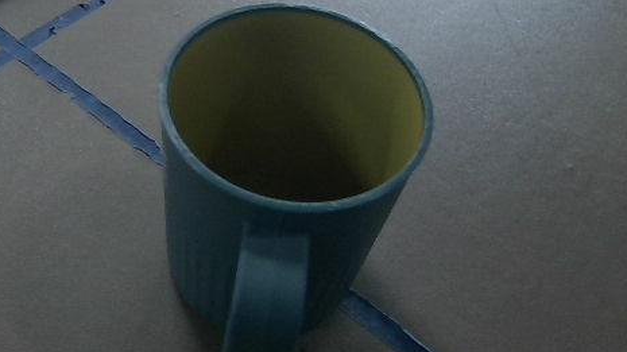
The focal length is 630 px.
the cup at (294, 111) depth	24.5 centimeters
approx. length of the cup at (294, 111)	11.9 centimeters
